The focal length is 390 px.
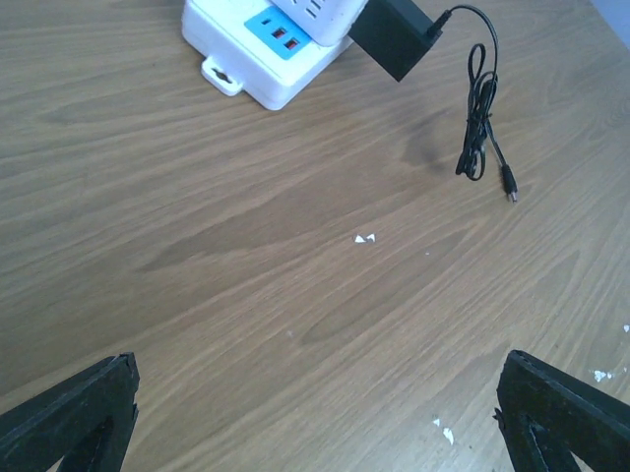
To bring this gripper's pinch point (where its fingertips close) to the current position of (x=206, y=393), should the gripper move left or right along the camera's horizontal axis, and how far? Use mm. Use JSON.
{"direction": "left", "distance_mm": 50}

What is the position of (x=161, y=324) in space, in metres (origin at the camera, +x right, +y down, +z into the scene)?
(-0.071, 0.039, 0.179)

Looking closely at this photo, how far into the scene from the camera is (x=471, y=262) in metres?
0.28

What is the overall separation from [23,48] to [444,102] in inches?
11.82

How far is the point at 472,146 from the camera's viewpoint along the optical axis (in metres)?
0.27

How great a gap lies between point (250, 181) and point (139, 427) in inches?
5.35

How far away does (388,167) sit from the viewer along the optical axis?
0.912ft

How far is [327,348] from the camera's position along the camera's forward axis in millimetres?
208

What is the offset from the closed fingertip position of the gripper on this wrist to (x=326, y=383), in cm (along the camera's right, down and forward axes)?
(0.6, 4.0, 10.6)

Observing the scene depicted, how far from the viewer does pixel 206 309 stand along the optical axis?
190 millimetres

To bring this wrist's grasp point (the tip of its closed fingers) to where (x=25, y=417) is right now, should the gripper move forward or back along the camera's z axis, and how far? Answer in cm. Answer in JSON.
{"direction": "back", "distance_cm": 3.0}

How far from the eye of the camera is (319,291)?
8.62 inches

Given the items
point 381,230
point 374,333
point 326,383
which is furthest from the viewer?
point 381,230

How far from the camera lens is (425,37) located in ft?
0.78

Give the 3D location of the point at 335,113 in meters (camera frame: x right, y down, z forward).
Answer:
(0.015, -0.091, 0.276)

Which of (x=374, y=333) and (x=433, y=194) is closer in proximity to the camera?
(x=374, y=333)

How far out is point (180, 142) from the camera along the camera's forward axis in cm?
21.8

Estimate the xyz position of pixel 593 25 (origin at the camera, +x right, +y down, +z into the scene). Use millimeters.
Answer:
(411, -317, 563)

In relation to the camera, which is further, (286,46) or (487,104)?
(487,104)

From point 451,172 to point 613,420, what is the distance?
0.26 metres

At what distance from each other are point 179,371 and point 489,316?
0.20 m

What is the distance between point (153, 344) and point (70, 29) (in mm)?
182

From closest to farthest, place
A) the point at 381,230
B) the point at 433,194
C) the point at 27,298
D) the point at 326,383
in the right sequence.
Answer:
1. the point at 27,298
2. the point at 326,383
3. the point at 381,230
4. the point at 433,194

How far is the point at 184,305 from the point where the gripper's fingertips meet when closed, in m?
0.11

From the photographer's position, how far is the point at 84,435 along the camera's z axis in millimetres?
74

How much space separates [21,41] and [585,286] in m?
0.43
